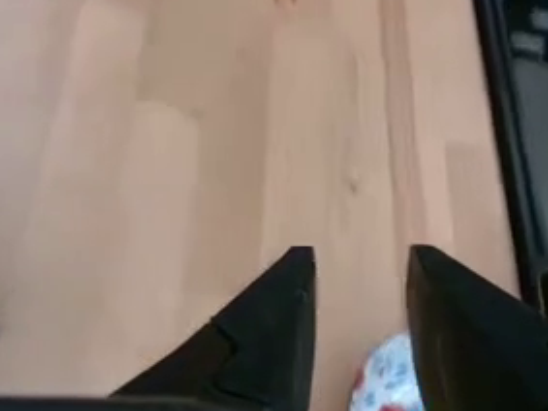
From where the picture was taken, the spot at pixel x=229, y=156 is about 43.4 centimetres away.
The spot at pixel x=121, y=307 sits 37.1 centimetres from the camera.
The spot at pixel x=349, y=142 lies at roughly 46.7 centimetres from the camera.
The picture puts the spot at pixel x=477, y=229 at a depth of 46.2 centimetres.
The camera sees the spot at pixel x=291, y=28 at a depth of 50.2 centimetres.
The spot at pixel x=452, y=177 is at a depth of 47.9 centimetres.
